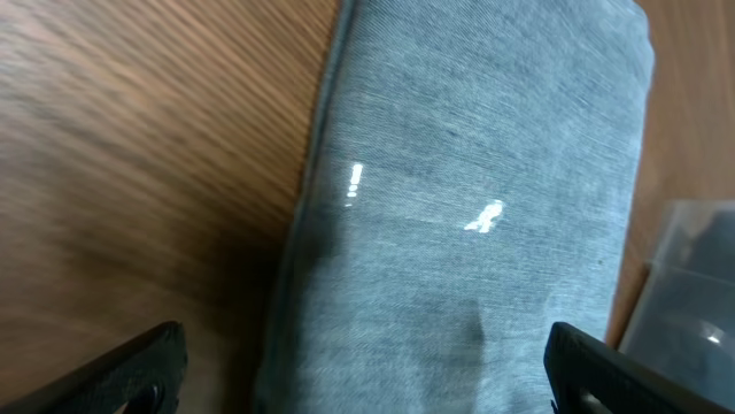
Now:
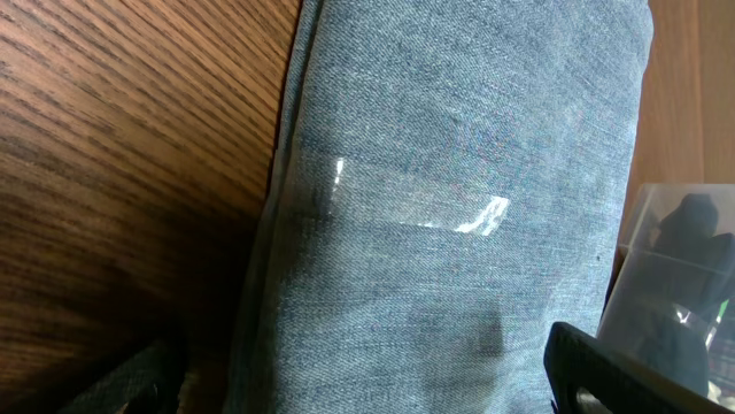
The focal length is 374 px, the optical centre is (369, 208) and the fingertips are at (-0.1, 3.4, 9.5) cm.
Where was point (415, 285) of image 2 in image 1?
[419, 272]
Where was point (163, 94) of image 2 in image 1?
[221, 113]
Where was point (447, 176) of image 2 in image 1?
[446, 180]
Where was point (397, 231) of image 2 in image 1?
[403, 224]
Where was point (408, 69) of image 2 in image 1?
[411, 93]
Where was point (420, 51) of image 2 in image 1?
[422, 78]
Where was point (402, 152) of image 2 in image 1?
[406, 159]
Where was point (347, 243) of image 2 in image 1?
[360, 231]
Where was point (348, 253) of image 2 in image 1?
[361, 239]
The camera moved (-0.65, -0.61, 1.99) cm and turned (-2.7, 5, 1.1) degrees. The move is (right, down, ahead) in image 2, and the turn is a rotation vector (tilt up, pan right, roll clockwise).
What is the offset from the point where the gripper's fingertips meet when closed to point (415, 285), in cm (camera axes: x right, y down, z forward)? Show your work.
In image 1: (419, 272)
Lens distortion: small
Corrected for the turn = (419, 272) rotated by (2.7, -5, -1.1) degrees = (387, 253)
Disparity in y = 253 − 285 = -32 px
Pixels from centre = 253 − 208 = 45 px
Depth = (focal length × move down − pixels from centre × move ahead) ÷ disparity = (374 × (-0.61) − 45 × 1.99) ÷ (-32) = (-228.14 − 89.55) ÷ (-32) = -317.69 ÷ (-32) = 9.9 cm
Right of the camera = (x − centre x) × depth ÷ focal length = (415 − 369) × 9.9 ÷ 374 = 1.2 cm
Down from the camera = (y − centre y) × depth ÷ focal length = (285 − 208) × 9.9 ÷ 374 = 2.0 cm
Offset = (right, down, depth) − fingertips = (1.2, 2.0, 9.9) − (-0.1, 3.4, 9.5) = (1.3, -1.4, 0.4) cm
Would the fingertips close on that exact spot? maybe
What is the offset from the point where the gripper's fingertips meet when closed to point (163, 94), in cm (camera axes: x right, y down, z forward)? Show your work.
In image 1: (221, 113)
Lens distortion: small, but the shift is too small to rely on once the turn is undone
Depth ≈ 8.8 cm
Right of the camera = (x − centre x) × depth ÷ focal length = (163 − 369) × 8.8 ÷ 374 = -4.8 cm
Down from the camera = (y − centre y) × depth ÷ focal length = (94 − 208) × 8.8 ÷ 374 = -2.7 cm
Offset = (right, down, depth) − fingertips = (-4.8, -2.7, 8.8) − (-0.1, 3.4, 9.5) = (-4.7, -6.1, -0.7) cm
Would the fingertips close on that exact spot? no
